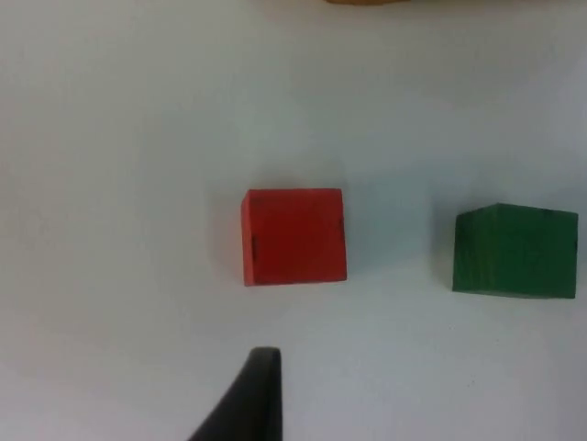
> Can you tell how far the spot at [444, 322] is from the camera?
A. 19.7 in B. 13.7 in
B
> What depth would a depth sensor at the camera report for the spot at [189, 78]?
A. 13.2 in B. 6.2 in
A
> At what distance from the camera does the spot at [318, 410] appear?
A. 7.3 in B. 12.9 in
B
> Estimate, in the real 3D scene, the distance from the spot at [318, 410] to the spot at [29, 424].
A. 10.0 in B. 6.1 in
B
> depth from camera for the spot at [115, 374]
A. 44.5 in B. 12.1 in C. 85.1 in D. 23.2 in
B
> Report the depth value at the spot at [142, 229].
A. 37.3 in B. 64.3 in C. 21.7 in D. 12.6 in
D
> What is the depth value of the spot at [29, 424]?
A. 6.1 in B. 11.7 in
B
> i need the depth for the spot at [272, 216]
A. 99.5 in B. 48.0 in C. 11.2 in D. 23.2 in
C
